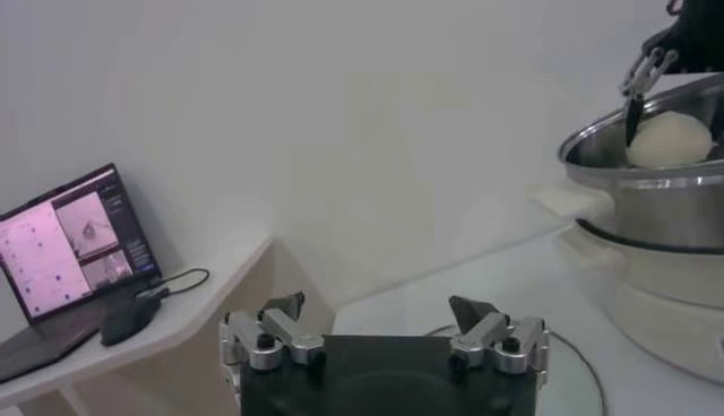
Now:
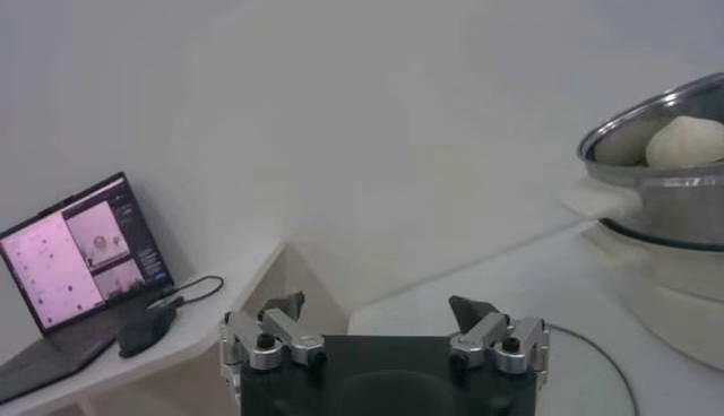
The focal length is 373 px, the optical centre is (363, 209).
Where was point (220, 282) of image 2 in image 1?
[205, 274]
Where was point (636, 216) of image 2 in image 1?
[608, 217]
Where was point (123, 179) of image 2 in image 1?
[114, 170]
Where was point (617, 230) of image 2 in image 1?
[592, 231]
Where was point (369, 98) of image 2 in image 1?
[360, 97]
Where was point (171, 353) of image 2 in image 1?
[153, 341]
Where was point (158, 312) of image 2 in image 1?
[143, 302]
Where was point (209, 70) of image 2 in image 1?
[202, 64]
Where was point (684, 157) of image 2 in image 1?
[662, 162]
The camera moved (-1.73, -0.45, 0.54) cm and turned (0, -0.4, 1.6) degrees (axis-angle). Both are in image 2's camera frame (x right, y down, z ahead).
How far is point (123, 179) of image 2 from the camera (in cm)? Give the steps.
Same point in image 1: (114, 170)
Lens distortion: small
With the camera's turn undone = (114, 170) rotated by (0, 0.4, -1.6) degrees = (117, 177)
Disparity in x = 117 - 123 = -6 px, too small to triangulate
Depth by eye ≈ 72.6 cm
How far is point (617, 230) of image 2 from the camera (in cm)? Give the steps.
Same point in image 1: (592, 231)
Lens distortion: small
With the camera's turn undone = (592, 231) rotated by (0, 0.4, -1.6) degrees = (596, 225)
Disparity in x = 596 - 617 = -21 px
Pixels from centre = 596 - 363 = 233 px
Depth = (focal length * move right - pixels from centre * move ahead) / disparity = (373 * (-1.73) - 233 * 0.54) / (-21) = (-645.29 - 125.82) / (-21) = -771.11 / (-21) = 36.7 cm
